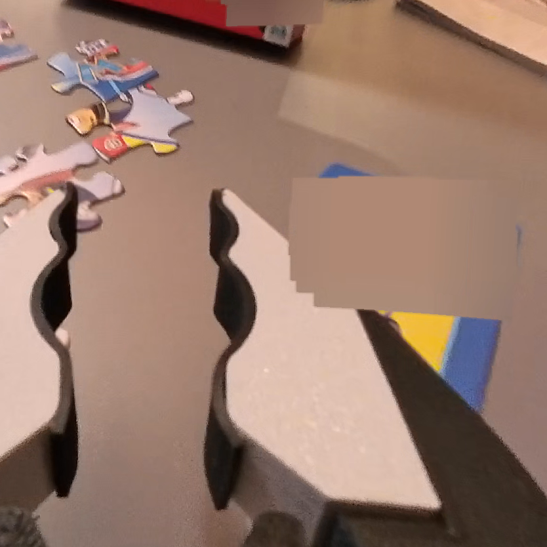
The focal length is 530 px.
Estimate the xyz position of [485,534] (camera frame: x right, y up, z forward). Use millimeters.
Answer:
(22, -29, 69)

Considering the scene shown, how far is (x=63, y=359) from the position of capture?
0.077 meters

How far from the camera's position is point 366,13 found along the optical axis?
38.7cm

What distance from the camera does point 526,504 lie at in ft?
0.242

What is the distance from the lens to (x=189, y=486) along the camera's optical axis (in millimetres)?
179

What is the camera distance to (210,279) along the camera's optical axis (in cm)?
23.0

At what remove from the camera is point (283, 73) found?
0.329m

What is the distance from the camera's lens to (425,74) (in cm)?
34.8

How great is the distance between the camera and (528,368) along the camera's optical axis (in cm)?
23.3

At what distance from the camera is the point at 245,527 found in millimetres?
176
